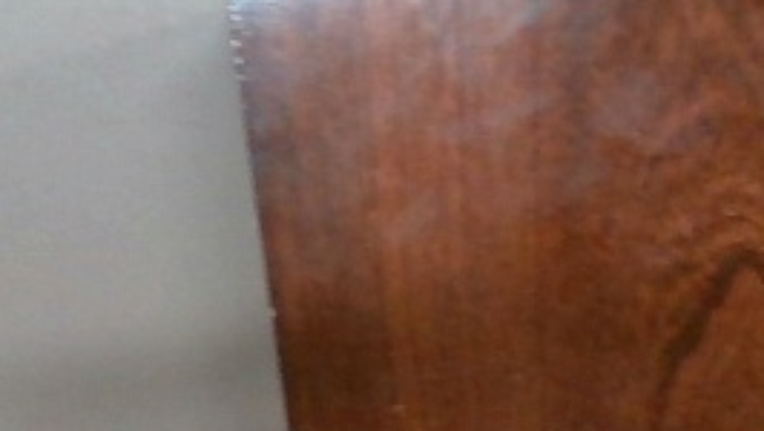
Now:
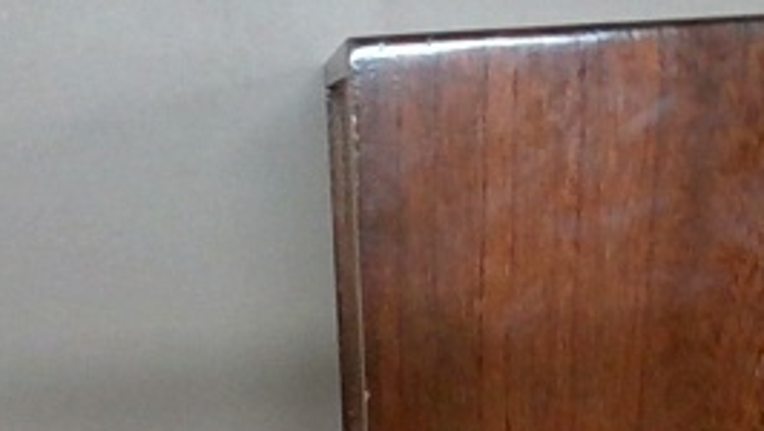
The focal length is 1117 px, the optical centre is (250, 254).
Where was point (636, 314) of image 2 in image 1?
[526, 213]
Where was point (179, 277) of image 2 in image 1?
[112, 226]
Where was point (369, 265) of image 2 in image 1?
[262, 186]
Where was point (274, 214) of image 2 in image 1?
[200, 156]
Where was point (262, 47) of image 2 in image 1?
out of view
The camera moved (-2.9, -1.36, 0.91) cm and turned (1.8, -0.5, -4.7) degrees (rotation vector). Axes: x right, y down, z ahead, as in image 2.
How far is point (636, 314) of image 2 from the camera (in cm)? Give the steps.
Same point in image 1: (526, 213)
Lens distortion: small
Without the rotation = (526, 213) rotated by (-1.8, 0.5, 4.7) degrees = (537, 271)
Disparity in x = 537 − 636 = -99 px
Pixels from centre = 537 − 250 = 287 px
Depth = (focal length × move right − pixels from centre × move ahead) / disparity = (1117 × (-2.9) − 287 × 0.91) / (-99) = (-3239.3 − 261.17) / (-99) = -3500.47 / (-99) = 35.4 cm
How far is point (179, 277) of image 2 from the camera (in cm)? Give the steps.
Same point in image 1: (112, 226)
Lens distortion: small
Without the rotation = (112, 226) rotated by (-1.8, 0.5, 4.7) degrees = (123, 250)
Disparity in x = 123 − 179 = -56 px
Pixels from centre = 123 − 250 = -127 px
Depth = (focal length × move right − pixels from centre × move ahead) / disparity = (1117 × (-2.9) − (-127) × 0.91) / (-56) = (-3239.3 − (-115.57)) / (-56) = -3123.73 / (-56) = 55.8 cm
